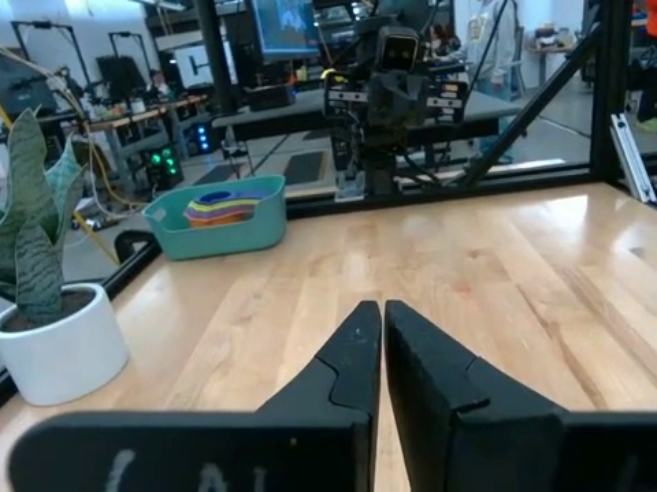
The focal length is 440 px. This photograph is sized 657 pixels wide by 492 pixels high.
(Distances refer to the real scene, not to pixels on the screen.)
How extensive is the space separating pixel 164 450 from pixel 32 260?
40.2 cm

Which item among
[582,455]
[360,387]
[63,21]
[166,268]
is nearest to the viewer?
[582,455]

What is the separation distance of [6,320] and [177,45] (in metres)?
4.54

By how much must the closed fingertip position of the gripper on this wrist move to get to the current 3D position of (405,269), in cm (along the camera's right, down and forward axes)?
(7.9, 0.9, 41.7)

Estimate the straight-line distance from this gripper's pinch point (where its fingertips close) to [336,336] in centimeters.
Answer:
2.8

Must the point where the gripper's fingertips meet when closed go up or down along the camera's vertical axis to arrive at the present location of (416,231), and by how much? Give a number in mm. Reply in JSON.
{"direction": "up", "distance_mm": 40}

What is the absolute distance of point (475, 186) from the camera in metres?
0.72

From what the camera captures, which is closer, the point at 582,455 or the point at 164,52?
the point at 582,455

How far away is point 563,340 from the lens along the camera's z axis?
0.36 m

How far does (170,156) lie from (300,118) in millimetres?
3369

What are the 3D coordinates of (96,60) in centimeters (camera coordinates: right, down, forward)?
(-207.2, -166.0, 402.3)

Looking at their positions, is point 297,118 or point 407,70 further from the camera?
point 297,118

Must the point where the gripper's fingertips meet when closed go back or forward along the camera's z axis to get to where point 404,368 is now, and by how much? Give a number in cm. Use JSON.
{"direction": "back", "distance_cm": 2.3}

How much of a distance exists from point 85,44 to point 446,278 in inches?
189.19

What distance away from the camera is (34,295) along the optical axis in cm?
38.3

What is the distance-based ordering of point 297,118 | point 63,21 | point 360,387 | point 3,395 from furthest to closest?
point 63,21
point 297,118
point 3,395
point 360,387

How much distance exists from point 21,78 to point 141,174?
3.771ft

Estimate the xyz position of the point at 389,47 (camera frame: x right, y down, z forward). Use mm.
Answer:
(76, -248, 549)

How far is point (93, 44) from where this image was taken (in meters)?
4.23

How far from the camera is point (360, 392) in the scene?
6.3 cm

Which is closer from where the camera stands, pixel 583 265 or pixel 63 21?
pixel 583 265

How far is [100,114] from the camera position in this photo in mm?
3824

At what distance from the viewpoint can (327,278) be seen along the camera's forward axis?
0.54 metres

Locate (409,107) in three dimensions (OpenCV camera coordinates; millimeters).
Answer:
(93, -158, 502)

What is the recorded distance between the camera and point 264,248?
663 mm

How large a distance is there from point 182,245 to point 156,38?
4366 mm

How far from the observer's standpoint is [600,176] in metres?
0.69
